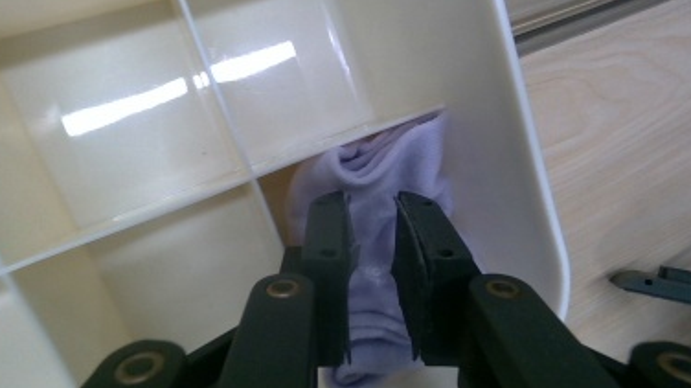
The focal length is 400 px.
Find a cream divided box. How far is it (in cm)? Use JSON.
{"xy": [144, 94], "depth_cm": 13.3}
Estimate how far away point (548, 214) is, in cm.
9.3
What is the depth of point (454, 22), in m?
0.097
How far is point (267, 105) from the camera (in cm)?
14.6
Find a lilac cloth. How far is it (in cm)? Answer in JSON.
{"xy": [388, 164], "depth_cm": 9.6}
